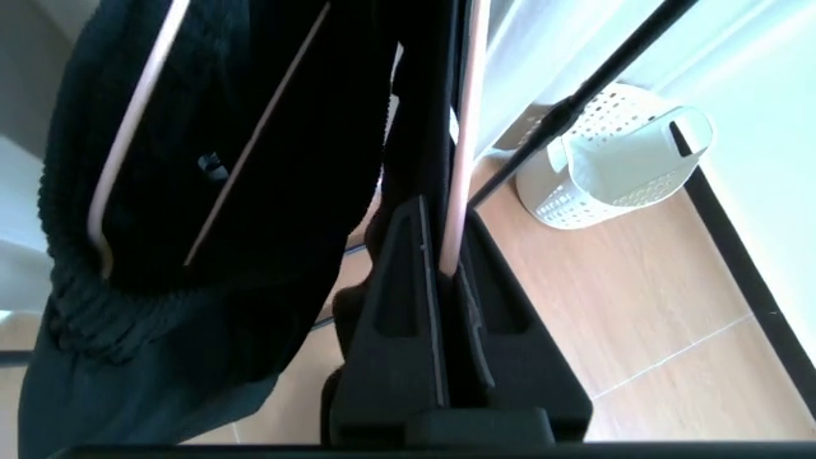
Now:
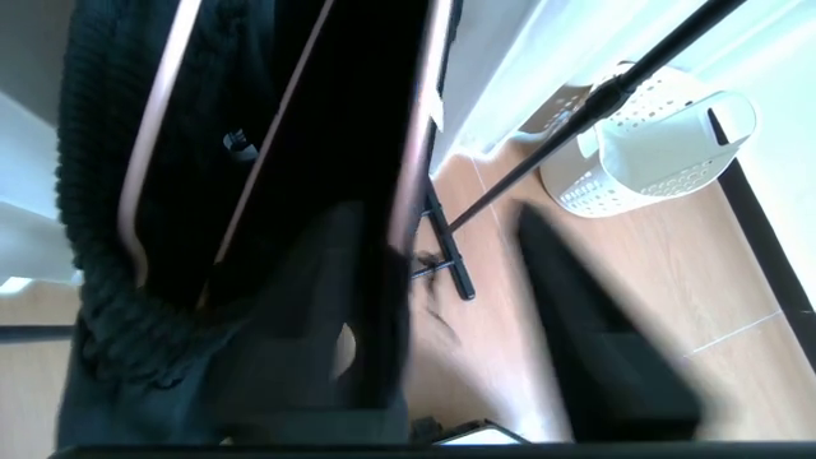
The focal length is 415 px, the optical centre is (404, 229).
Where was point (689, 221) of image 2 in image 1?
[660, 230]
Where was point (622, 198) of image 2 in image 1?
[594, 209]
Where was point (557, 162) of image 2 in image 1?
[531, 177]
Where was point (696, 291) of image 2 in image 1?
[671, 297]
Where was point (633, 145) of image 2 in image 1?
[603, 159]
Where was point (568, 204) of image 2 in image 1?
[543, 217]
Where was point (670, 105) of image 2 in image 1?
[634, 120]
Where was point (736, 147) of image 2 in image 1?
[696, 158]
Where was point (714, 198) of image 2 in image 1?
[683, 207]
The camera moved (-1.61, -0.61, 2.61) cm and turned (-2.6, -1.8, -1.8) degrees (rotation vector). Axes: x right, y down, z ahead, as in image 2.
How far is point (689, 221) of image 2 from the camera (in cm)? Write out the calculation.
Same point in image 1: (660, 230)
Lens distortion: small
Corrected for the turn = (660, 230) rotated by (2.6, 1.8, 1.8) degrees = (679, 219)
Disparity in x = 679 - 689 = -10 px
Pixels from centre = 679 - 404 = 275 px
Depth = (focal length * move right - pixels from centre * move ahead) / disparity = (415 * (-1.61) - 275 * 2.61) / (-10) = (-668.15 - 717.75) / (-10) = -1385.9 / (-10) = 138.6 cm
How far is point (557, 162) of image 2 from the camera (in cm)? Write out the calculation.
Same point in image 1: (531, 177)
Lens distortion: small
Corrected for the turn = (531, 177) rotated by (2.6, 1.8, 1.8) degrees = (548, 161)
Disparity in x = 548 - 557 = -9 px, too small to triangulate
Depth ~ 120.3 cm
